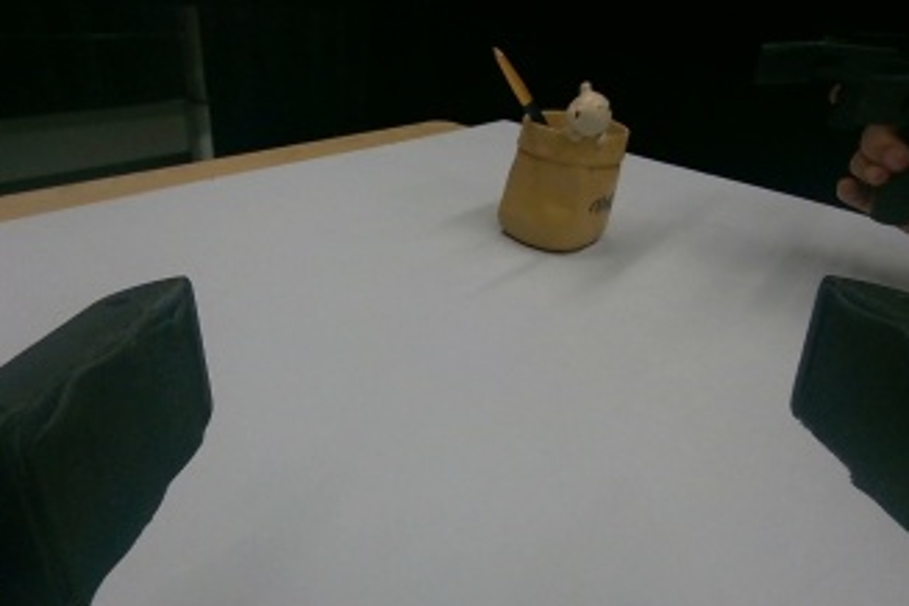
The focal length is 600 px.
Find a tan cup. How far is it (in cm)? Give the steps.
Position in the image: (562, 176)
Edges: (545, 247), (572, 136)
Apparent size = √((572 − 545)² + (247 − 136)²) = 114 px
True size ≈ 7.1 cm
Distance = focal length × true size / apparent size = 600 × 7.1 / 114 = 37.4 cm
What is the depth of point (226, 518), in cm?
19.2
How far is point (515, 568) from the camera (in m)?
0.19
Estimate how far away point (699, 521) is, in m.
0.21
